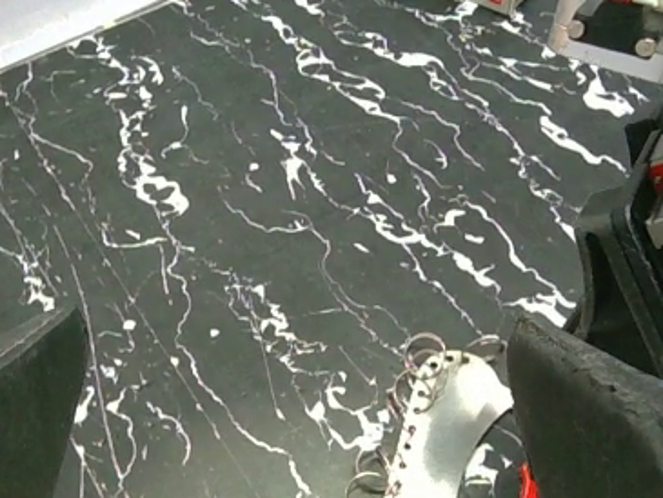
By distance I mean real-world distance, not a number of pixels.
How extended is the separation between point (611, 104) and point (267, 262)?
274 mm

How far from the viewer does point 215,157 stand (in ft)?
1.563

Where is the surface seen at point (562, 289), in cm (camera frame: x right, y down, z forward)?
(13.3, 2.3, 41.8)

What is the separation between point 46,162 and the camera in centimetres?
47.1

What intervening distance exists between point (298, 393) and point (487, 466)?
101 mm

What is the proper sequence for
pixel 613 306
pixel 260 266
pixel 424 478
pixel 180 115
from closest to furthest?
pixel 613 306 → pixel 424 478 → pixel 260 266 → pixel 180 115

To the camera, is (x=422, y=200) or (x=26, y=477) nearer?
(x=26, y=477)

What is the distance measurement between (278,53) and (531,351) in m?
0.446

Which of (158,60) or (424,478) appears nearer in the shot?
(424,478)

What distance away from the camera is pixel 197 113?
50.1 centimetres

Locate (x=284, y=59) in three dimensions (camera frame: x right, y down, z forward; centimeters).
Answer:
(-3.6, -14.3, 53.6)

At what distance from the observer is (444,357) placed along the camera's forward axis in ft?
1.282

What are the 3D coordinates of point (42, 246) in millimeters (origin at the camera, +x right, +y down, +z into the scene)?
(-178, -2, 430)

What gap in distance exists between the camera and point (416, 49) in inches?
21.44

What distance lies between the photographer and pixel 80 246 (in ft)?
1.413

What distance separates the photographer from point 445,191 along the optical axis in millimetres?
461

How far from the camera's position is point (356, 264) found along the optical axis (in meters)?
0.426

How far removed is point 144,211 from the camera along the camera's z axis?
0.447 meters

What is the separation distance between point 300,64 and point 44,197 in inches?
8.24

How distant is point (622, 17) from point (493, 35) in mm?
373

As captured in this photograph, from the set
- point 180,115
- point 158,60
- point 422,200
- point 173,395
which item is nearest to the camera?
point 173,395

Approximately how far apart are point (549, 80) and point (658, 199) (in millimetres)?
336

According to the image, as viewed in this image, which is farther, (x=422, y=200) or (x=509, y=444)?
(x=422, y=200)
